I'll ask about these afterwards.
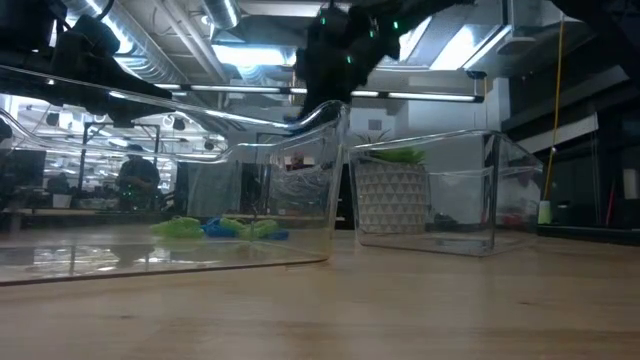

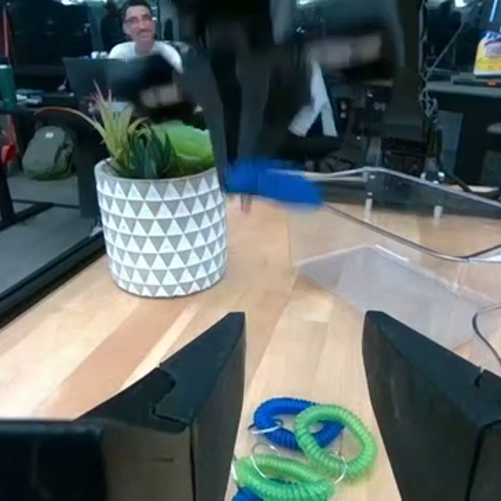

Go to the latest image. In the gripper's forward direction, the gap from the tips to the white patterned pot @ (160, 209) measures 12in.
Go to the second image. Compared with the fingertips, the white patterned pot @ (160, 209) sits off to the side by 4in left.
